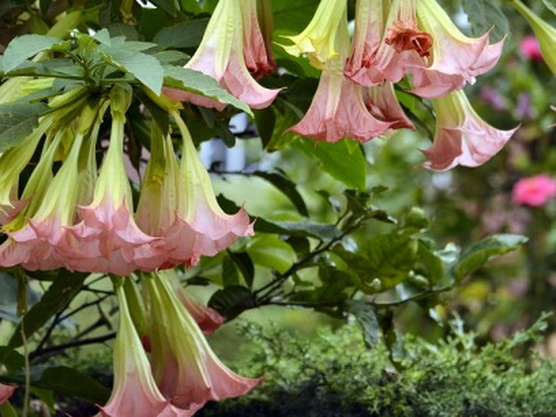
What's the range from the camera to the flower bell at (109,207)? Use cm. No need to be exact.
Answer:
I'd estimate 209 cm.
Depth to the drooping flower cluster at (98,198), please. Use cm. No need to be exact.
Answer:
The camera is 210 cm from the drooping flower cluster at (98,198).
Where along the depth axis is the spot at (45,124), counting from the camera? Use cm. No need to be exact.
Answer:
I'd say 219 cm.
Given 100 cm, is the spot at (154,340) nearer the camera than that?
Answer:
no
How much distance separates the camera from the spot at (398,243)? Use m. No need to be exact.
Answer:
It's 2.79 m away.
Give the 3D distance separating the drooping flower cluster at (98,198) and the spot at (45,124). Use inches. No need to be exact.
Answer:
Roughly 6 in in a straight line.
